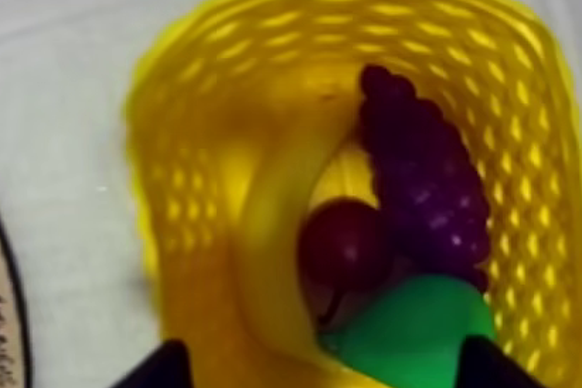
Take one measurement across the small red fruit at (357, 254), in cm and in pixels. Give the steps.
Physical size ≈ 4.5 cm
Edge pixels: (303, 271), (391, 245)
Apparent size = √((391 - 303)² + (271 - 245)²) = 92 px
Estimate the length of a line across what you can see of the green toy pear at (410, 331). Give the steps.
Physical size ≈ 6.0 cm
Edge pixels: (376, 380), (449, 278)
Apparent size = √((449 - 376)² + (380 - 278)²) = 125 px
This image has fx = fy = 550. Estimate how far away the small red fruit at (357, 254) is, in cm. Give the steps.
Distance = focal length · physical size / apparent size = 550 · 4.5 / 92 = 26.9 cm
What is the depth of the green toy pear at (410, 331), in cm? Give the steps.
Distance = focal length · physical size / apparent size = 550 · 6.0 / 125 = 26.4 cm
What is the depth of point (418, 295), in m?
0.258
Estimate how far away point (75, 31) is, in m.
0.274
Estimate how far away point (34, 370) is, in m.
0.284
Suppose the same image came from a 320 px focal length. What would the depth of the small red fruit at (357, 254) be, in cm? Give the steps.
Distance = focal length · physical size / apparent size = 320 · 4.5 / 92 = 15.7 cm
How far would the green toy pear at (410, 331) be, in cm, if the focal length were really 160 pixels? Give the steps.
Distance = focal length · physical size / apparent size = 160 · 6.0 / 125 = 7.7 cm
